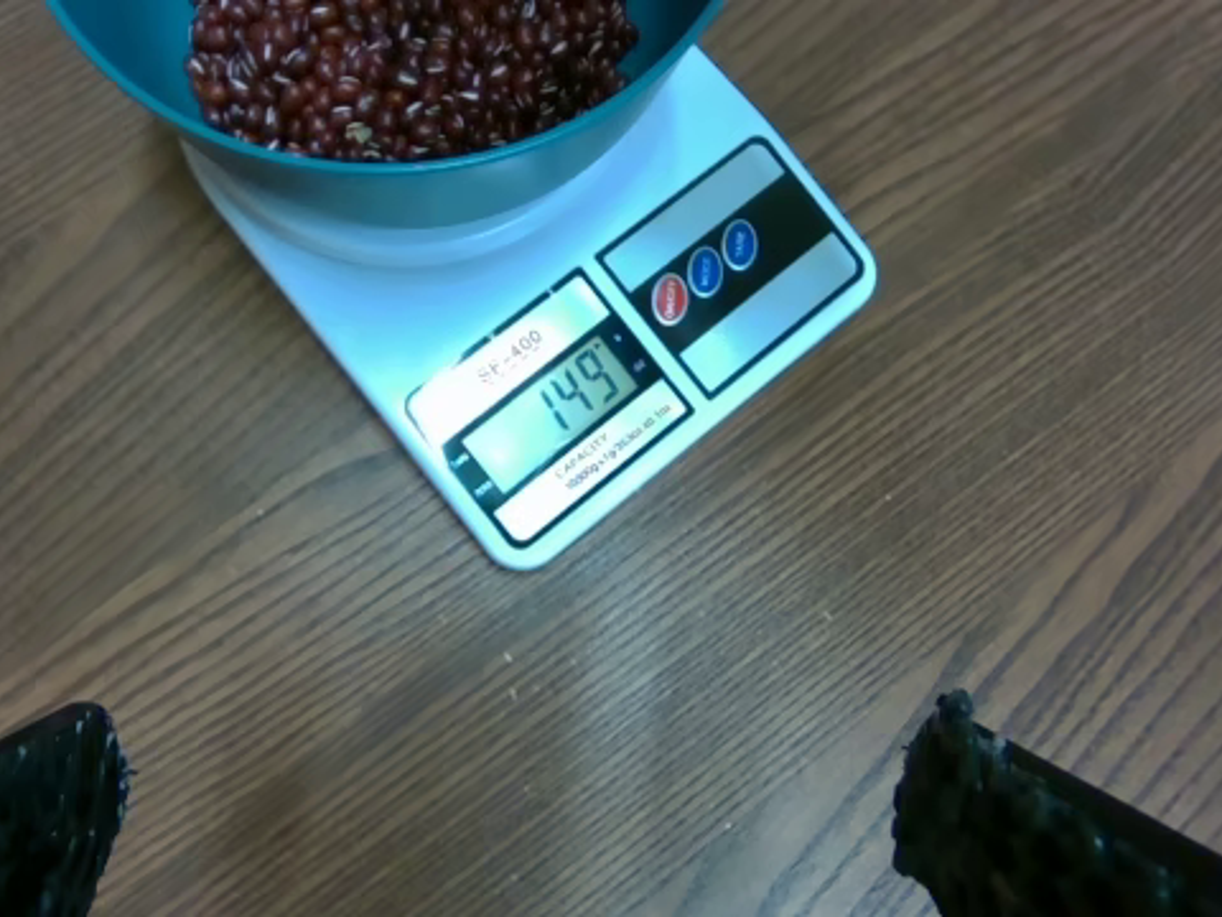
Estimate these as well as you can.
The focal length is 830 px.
A gripper closing on the display @ column 571, row 396 needs an opening of about 20 mm.
The distance between the lens and the white scale @ column 556, row 334 is 247 mm.
A ruler laid along the display @ column 571, row 396 would read about 51 mm.
From the lens, the display @ column 571, row 396 is about 245 mm away.
